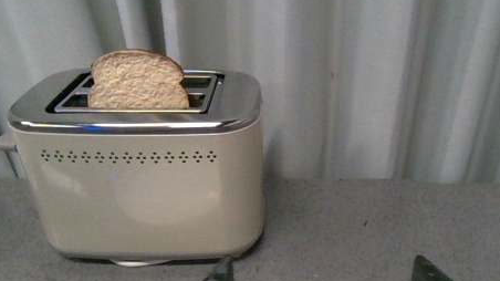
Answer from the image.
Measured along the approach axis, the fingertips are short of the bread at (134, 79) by 355mm.
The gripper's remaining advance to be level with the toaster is 295mm.
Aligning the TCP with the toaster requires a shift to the left.
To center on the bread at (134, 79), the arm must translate left.
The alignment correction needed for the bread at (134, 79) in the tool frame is 155mm left and 76mm down.
